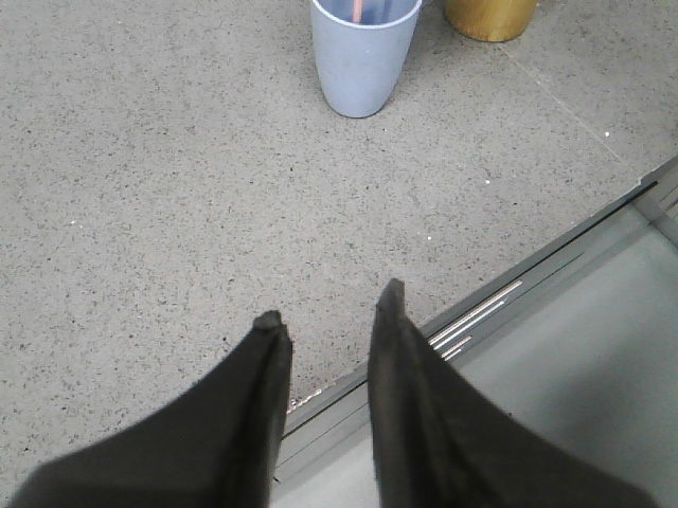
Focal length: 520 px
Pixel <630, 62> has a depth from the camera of 481 mm.
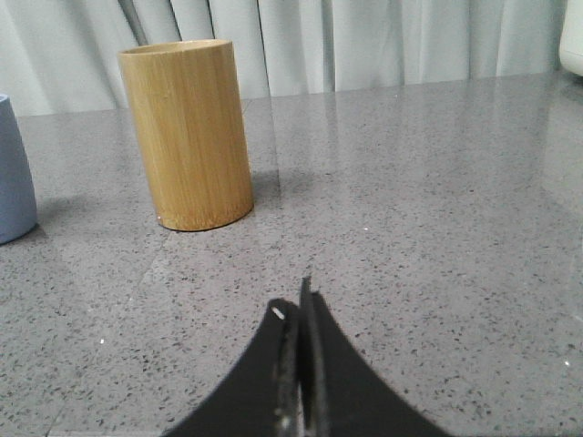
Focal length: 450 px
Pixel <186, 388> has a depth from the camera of 206 mm.
